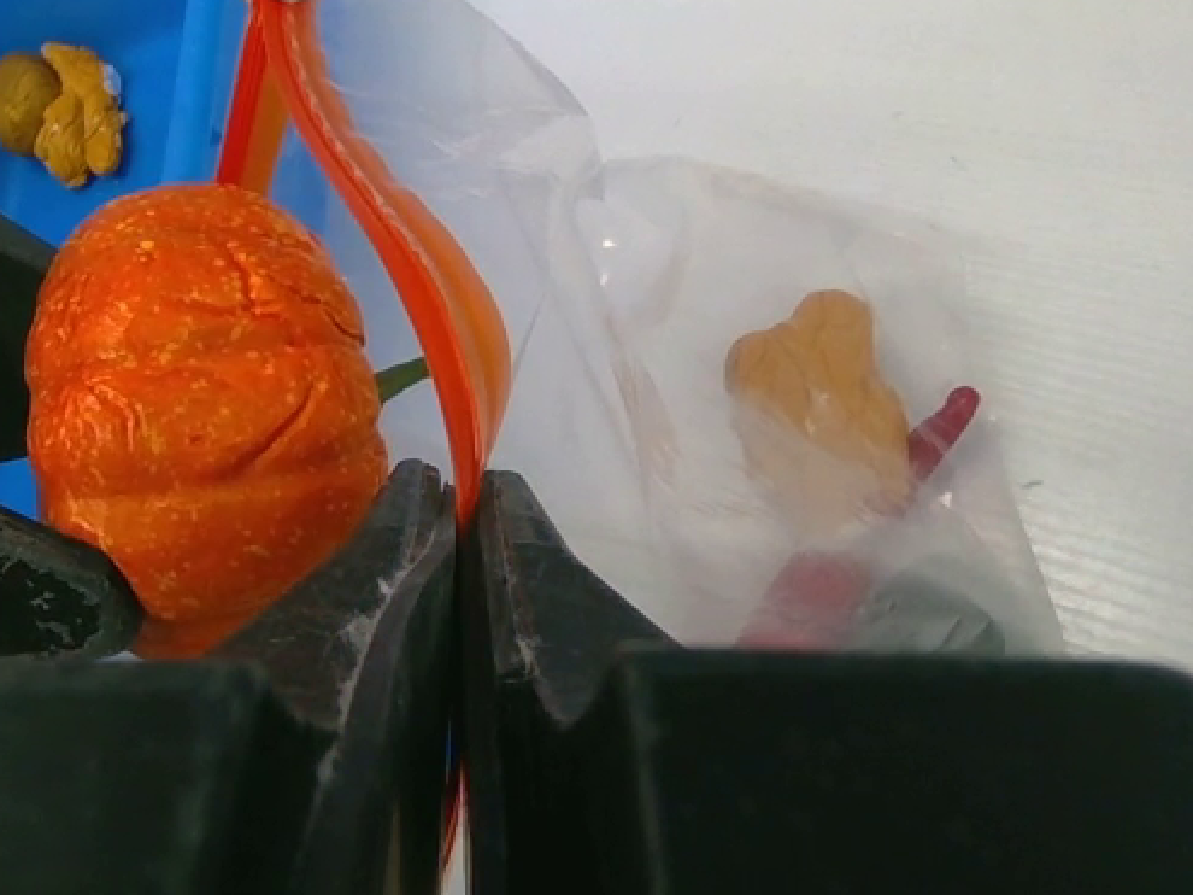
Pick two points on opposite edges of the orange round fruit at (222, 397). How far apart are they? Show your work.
Actual size ~ 5.0 cm
Endpoints: (27, 437), (370, 368)
Size in the image = sqrt((370 - 27)**2 + (437 - 368)**2) = 350 px
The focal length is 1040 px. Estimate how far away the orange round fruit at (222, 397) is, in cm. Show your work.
Distance = focal length * actual size / size in the image = 1040 * 5.0 / 350 = 14.9 cm
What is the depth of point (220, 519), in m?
0.140
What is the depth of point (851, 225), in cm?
38.4
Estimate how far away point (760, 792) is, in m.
0.031
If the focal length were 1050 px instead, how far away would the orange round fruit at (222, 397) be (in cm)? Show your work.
Distance = focal length * actual size / size in the image = 1050 * 5.0 / 350 = 15.0 cm
